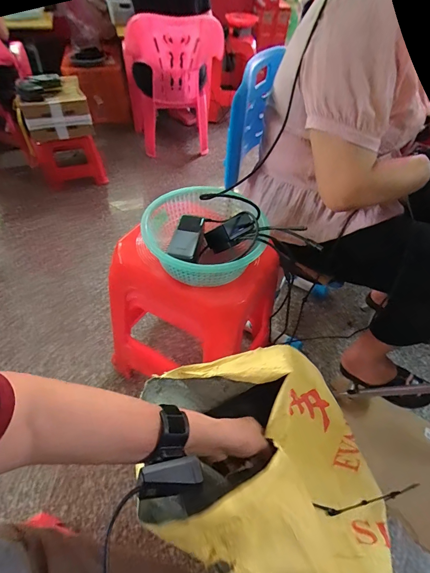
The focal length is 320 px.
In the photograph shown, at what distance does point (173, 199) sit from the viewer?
67.0 centimetres

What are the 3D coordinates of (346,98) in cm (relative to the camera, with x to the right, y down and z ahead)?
(21.2, -30.4, 51.4)

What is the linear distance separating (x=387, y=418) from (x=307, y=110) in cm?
95.2

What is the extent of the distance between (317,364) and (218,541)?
33.77 inches

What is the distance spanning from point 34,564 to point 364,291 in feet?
4.28

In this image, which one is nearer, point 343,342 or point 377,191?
point 377,191

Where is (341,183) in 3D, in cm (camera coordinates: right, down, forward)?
(24.0, -19.6, 60.6)

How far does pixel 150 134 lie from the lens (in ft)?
5.61

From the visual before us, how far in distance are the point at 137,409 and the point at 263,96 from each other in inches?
30.35

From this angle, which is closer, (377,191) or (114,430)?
(114,430)

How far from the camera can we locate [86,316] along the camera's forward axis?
3.872 feet

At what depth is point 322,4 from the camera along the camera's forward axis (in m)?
0.51

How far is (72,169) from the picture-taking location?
1638mm

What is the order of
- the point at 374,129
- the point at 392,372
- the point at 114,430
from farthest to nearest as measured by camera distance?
the point at 392,372
the point at 374,129
the point at 114,430

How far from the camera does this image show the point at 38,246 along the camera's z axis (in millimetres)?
1381

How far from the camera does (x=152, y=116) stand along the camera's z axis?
1700mm

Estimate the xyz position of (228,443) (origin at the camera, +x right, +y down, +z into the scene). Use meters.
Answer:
(0.017, 0.200, 0.408)

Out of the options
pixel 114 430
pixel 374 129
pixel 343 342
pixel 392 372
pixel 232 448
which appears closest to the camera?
pixel 114 430

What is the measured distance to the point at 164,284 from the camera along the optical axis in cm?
66.7

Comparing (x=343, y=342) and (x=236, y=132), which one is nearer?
(x=236, y=132)

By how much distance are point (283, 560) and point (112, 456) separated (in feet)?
0.79

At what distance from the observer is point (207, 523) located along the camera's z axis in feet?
1.17

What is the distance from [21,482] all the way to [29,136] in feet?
4.86
